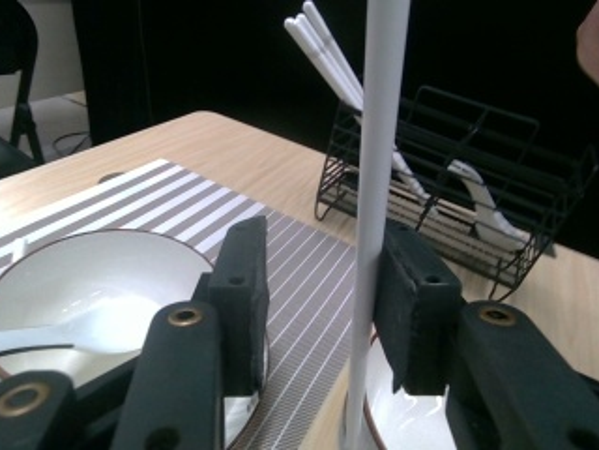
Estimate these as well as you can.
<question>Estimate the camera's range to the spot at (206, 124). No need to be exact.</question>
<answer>0.59 m</answer>
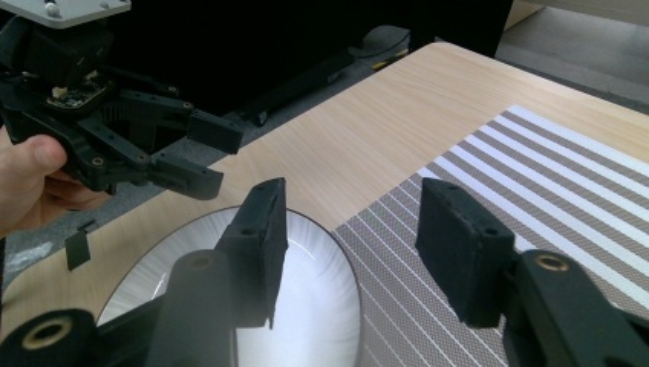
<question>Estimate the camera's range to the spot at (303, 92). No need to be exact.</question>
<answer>1.53 m</answer>
